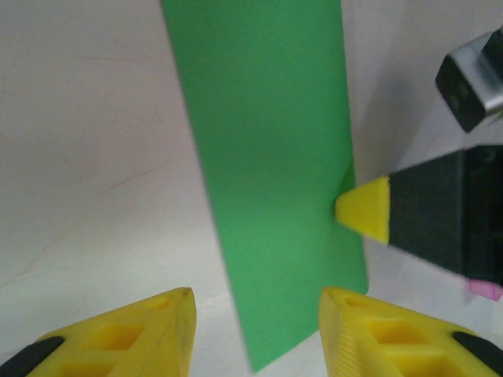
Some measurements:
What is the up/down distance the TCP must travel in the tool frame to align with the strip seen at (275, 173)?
0.3 inches up in the wrist view.
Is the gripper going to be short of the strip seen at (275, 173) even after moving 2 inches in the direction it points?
yes
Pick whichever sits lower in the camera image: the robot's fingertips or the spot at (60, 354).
The spot at (60, 354) is lower in the camera image.
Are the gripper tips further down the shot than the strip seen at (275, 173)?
Yes.
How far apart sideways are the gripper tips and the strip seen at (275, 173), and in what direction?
Estimate: 0.4 inches to the right.
